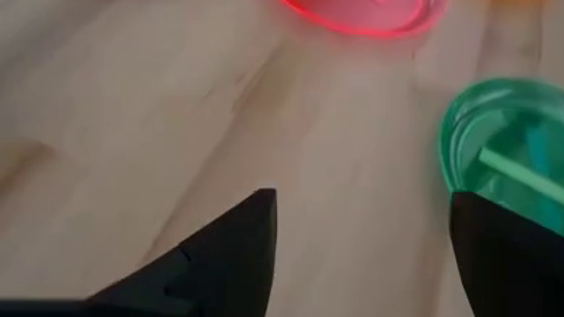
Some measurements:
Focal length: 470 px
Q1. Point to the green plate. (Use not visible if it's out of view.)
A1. <554, 174>

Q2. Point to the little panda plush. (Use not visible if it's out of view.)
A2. not visible

